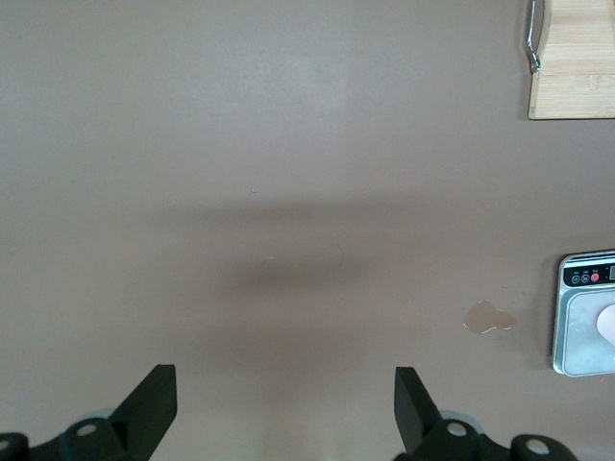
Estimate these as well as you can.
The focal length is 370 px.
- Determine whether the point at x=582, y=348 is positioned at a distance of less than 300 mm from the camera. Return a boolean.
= false
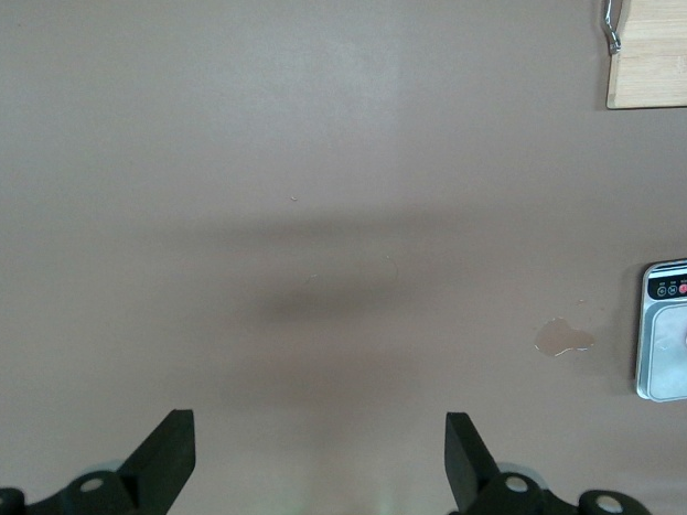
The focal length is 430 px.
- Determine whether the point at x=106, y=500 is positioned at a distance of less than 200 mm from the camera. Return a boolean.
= true
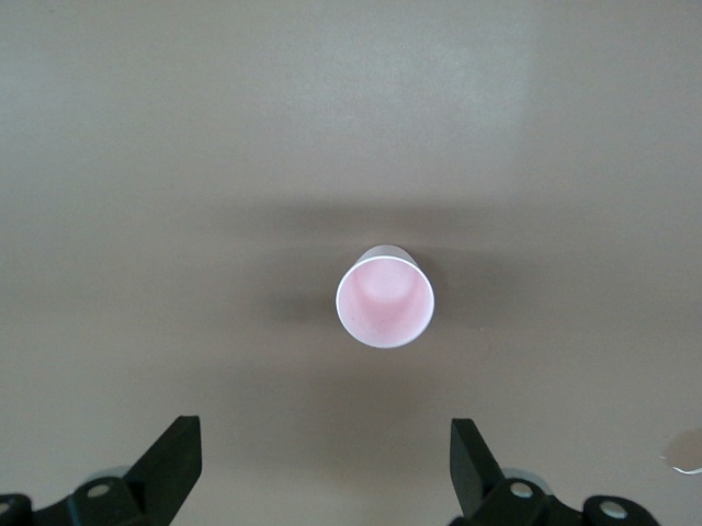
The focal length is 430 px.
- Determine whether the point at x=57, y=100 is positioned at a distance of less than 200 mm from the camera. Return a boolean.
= false
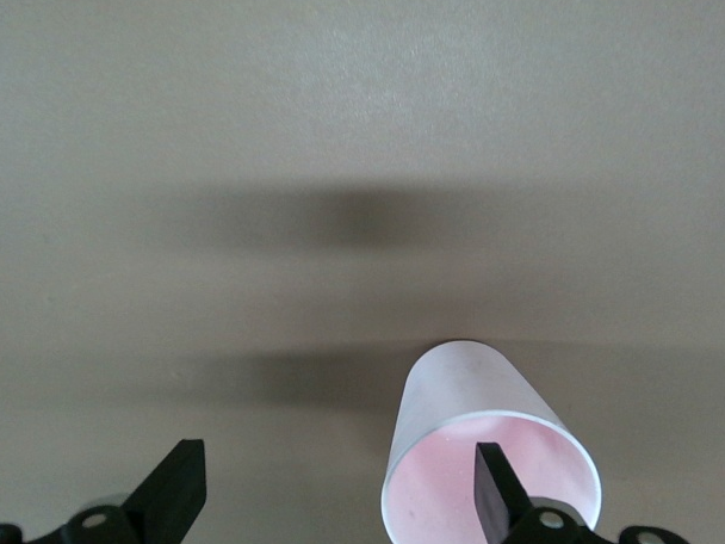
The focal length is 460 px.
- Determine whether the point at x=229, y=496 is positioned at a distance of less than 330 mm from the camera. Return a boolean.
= true
